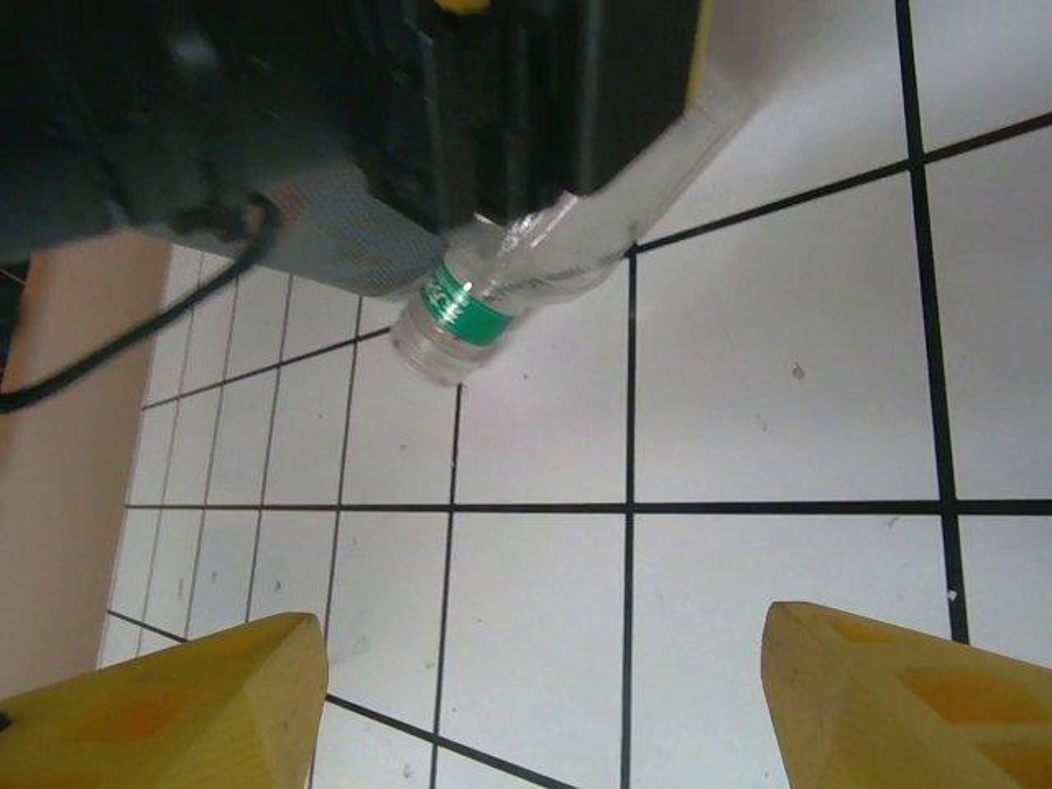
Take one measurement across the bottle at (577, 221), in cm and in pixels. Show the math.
True span ≈ 16.5 cm
Edges: (397, 349), (744, 103)
Span in the image = sqrt((744 - 397)^2 + (349 - 103)^2) = 425 px
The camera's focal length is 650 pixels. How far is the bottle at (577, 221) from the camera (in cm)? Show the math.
Depth = focal length * true span / span in the image = 650 * 16.5 / 425 = 25.2 cm
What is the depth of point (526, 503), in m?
0.270
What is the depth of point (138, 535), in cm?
60.3
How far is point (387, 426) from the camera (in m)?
0.351
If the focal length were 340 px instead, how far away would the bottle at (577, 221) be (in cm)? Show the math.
Depth = focal length * true span / span in the image = 340 * 16.5 / 425 = 13.2 cm
